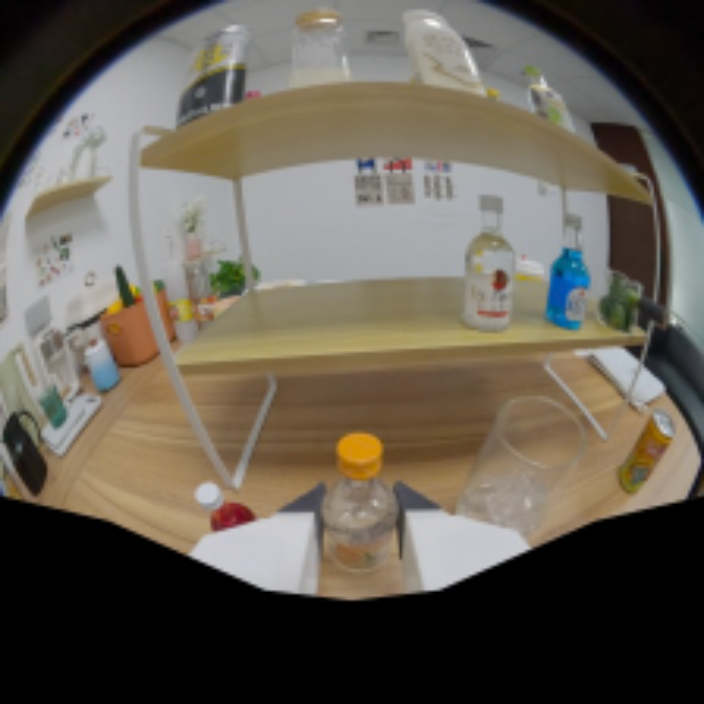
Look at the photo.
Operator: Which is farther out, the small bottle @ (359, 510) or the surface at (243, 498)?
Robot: The surface at (243, 498).
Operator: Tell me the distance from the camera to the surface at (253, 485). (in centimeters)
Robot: 25.8 cm.
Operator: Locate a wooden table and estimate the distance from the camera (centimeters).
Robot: (149, 457), 28.2 cm
